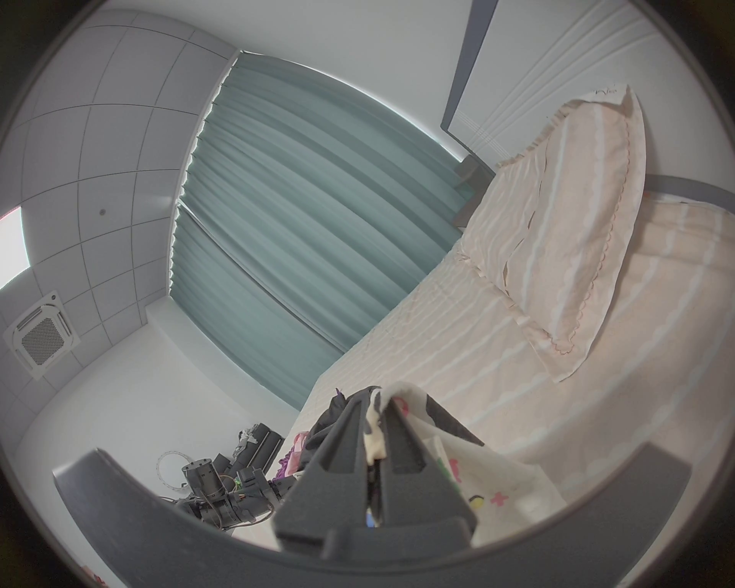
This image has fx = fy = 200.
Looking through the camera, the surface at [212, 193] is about 1.482 meters away.
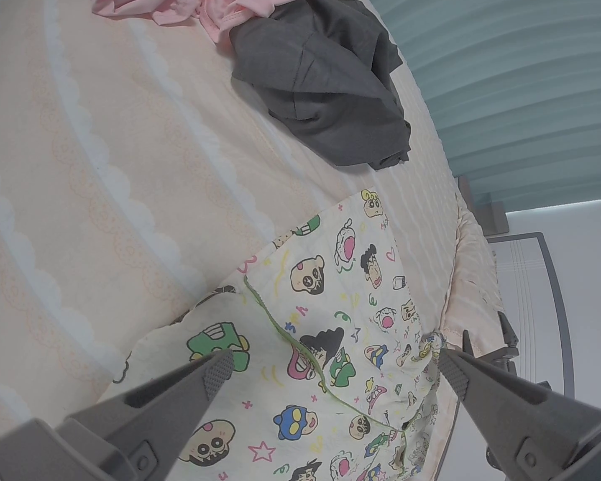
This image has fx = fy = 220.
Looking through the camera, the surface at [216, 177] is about 0.170 meters away.
